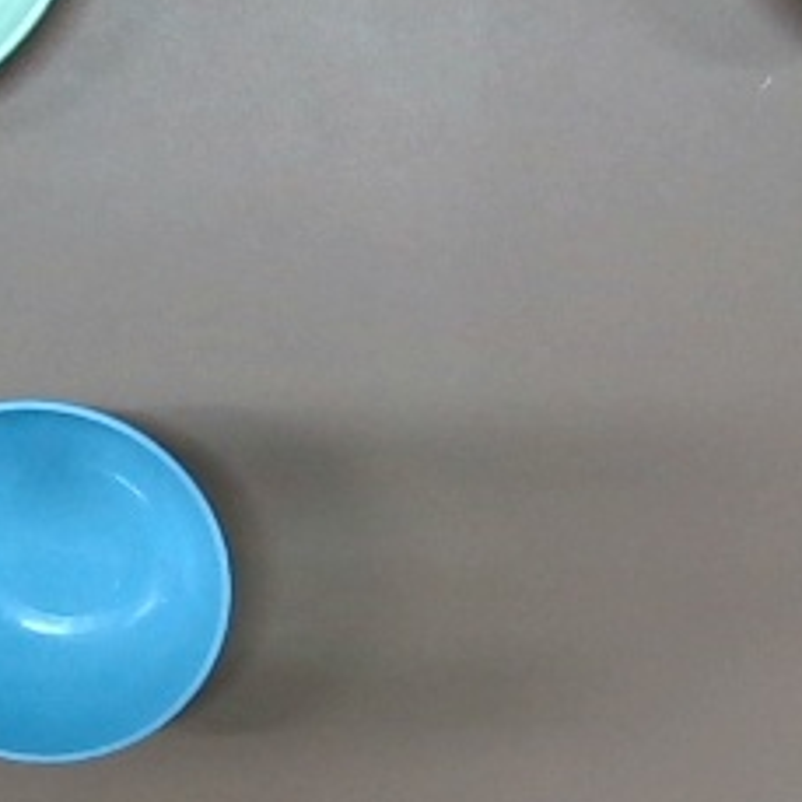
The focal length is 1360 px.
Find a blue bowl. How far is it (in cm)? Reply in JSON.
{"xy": [33, 562], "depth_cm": 52.4}
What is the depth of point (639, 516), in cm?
55.0
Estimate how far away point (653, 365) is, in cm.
53.4
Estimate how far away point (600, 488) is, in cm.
54.6
